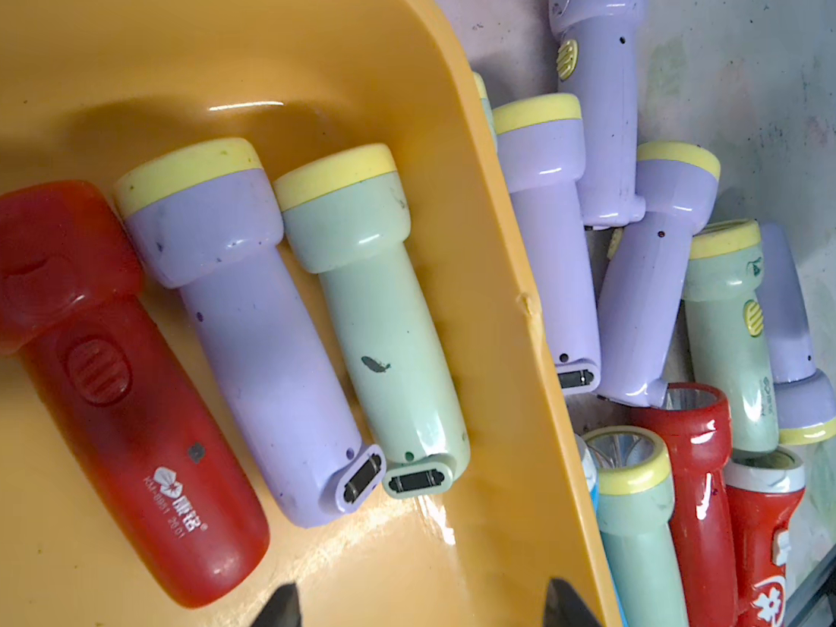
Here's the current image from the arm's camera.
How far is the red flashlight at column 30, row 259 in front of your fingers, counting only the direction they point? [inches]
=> about 2.4 in
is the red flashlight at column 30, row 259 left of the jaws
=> yes
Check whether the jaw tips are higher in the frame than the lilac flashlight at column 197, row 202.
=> no
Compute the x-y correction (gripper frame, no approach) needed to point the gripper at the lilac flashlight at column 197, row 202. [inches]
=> left: 2.6 in; up: 1.7 in
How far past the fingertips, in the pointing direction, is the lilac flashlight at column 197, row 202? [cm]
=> about 8.3 cm
